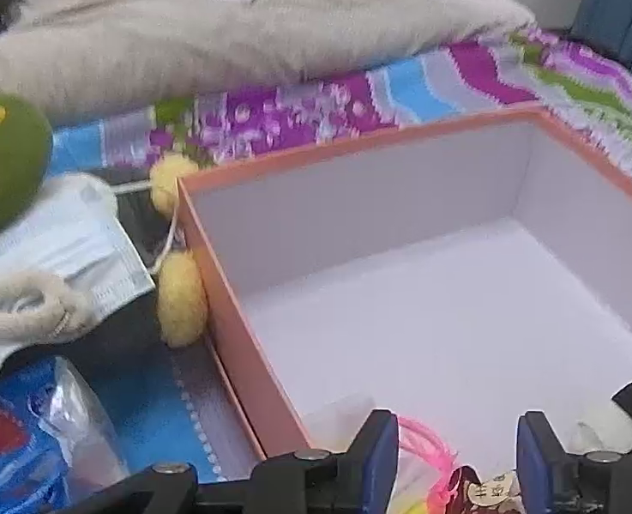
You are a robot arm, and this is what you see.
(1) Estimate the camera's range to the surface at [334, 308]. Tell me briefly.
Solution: About 492 millimeters.
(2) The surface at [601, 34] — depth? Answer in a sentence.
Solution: The surface at [601, 34] sits about 2229 millimeters away.
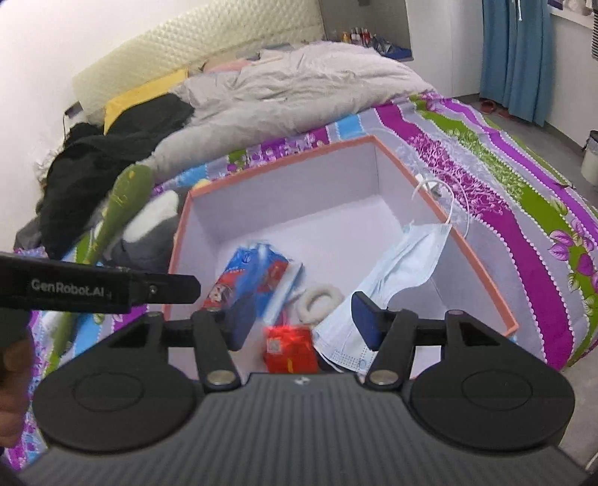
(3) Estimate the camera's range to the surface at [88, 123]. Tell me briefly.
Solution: About 1434 millimeters.
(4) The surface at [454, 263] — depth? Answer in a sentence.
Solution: The surface at [454, 263] sits about 252 millimeters away.
